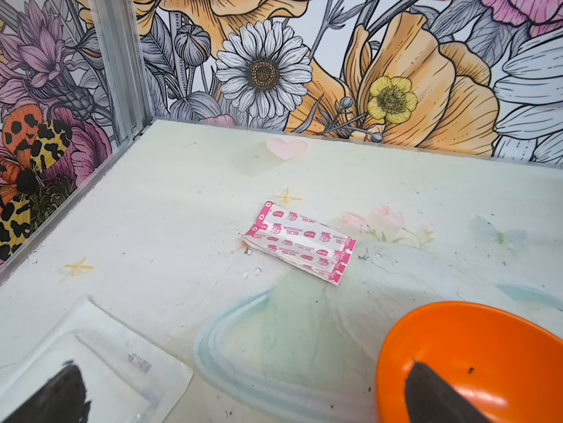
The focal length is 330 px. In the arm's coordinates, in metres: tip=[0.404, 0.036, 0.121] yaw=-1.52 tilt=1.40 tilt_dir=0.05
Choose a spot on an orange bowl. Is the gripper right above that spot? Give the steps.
Orange bowl: pixel (549, 397)
Going straight down, the gripper lands: below the picture
Offset right in the picture ≈ 0.159 m
Offset up in the picture ≈ 0.031 m
Picture right, in the arm's axes = (cos(yaw), sin(yaw)) = (cos(-1.52), sin(-1.52)) = (0.051, -0.999)
Picture up, in the arm's axes = (-sin(yaw), cos(yaw)) = (0.999, 0.051)
Move = offset right × picture right + offset up × picture up = 0.159 × (0.051, -0.999) + 0.031 × (0.999, 0.051) = (0.039, -0.157) m
Target = tip + move = (0.404, 0.036) + (0.039, -0.157) = (0.443, -0.121) m
Distance to move = √(0.039² + (-0.157)²) = 0.162 m
Lined up (within 0.02 m)? 0.162 ≥ 0.02, so no
